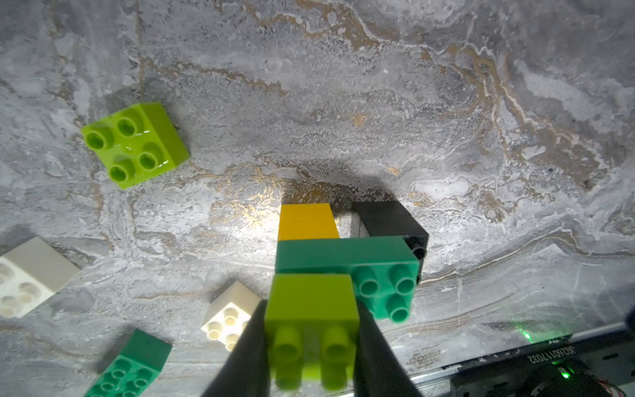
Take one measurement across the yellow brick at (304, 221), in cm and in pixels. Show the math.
Actual size ≈ 3.0 cm
Edge pixels: (279, 223), (334, 220)
Size in pixels = √((334 − 279)² + (223 − 220)²) = 55 px
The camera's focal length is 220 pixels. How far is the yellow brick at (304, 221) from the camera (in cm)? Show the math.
Distance = focal length × actual size / size in pixels = 220 × 3.0 / 55 = 12.0 cm
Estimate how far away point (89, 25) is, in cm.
10.6
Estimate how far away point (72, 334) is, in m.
0.172
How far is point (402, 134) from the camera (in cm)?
13.3
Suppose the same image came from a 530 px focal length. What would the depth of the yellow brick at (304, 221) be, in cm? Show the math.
Distance = focal length × actual size / size in pixels = 530 × 3.0 / 55 = 28.9 cm
